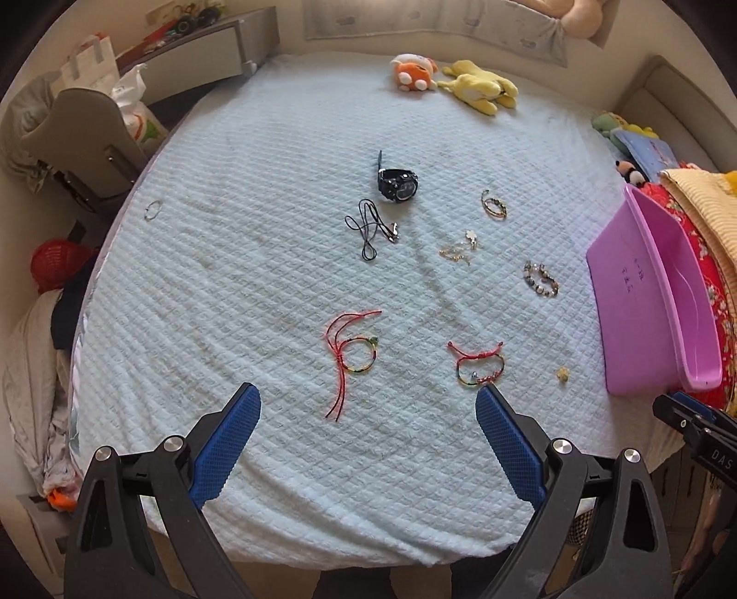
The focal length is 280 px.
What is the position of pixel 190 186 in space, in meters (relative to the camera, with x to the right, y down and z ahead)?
(-0.372, -0.252, 0.461)

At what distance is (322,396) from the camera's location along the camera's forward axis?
329 millimetres

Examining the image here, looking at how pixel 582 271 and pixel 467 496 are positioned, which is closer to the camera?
pixel 467 496

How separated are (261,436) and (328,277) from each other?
0.763 feet

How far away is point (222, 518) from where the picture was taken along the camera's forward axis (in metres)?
0.252

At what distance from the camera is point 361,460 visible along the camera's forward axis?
0.304 meters

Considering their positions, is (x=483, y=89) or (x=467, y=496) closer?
(x=467, y=496)

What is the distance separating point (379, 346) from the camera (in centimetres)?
36.1

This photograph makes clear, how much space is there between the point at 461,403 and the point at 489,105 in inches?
31.22

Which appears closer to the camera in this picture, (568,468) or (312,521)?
(568,468)

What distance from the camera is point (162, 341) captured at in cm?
34.3

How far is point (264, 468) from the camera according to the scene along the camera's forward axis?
0.931ft

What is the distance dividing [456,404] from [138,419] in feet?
1.497

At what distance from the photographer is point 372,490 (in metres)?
0.288

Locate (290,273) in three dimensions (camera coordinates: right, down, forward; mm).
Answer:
(-113, -51, 396)

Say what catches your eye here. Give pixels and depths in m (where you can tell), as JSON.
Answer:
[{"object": "small ring", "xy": [152, 210]}, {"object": "charm", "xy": [479, 367], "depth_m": 0.356}, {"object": "light blue bed cover", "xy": [231, 286], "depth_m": 0.385}, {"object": "red cord bracelet", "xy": [350, 353]}]

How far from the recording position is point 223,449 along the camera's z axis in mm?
78

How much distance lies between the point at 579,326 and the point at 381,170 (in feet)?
1.437
